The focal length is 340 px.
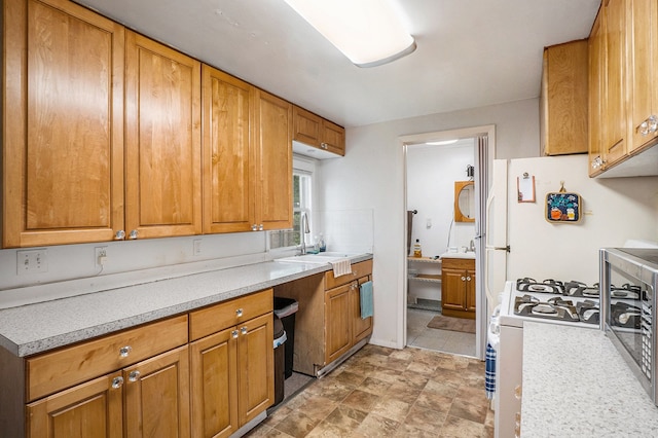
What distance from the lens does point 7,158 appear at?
1.27 m

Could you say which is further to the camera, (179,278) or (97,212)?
(179,278)

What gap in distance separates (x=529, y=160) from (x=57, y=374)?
8.02 ft

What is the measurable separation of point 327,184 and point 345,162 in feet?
1.03

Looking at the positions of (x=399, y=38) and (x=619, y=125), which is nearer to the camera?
(x=619, y=125)

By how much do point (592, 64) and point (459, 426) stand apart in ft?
7.05

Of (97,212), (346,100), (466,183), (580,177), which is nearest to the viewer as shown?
(97,212)

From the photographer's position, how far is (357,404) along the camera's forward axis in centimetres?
235

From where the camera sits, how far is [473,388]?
2555 mm

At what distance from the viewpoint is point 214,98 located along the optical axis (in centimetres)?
211

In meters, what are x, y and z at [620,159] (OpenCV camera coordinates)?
(1.05, -0.21, 1.23)

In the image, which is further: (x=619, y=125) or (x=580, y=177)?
(x=580, y=177)

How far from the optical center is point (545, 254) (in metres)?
1.98

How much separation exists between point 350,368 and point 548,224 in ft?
6.24

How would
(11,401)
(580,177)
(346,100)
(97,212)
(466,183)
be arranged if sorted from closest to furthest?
(11,401) → (97,212) → (580,177) → (346,100) → (466,183)

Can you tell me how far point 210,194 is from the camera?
2078 mm

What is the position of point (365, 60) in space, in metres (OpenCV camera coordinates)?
(0.21, -0.93, 2.00)

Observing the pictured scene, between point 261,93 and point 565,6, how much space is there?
5.97 ft

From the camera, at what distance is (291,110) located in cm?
280

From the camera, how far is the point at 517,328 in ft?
4.42

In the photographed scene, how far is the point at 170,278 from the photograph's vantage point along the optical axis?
7.00 ft

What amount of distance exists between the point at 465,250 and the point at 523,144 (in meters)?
2.01

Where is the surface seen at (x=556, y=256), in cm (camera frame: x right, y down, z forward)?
(130, 21, 195)
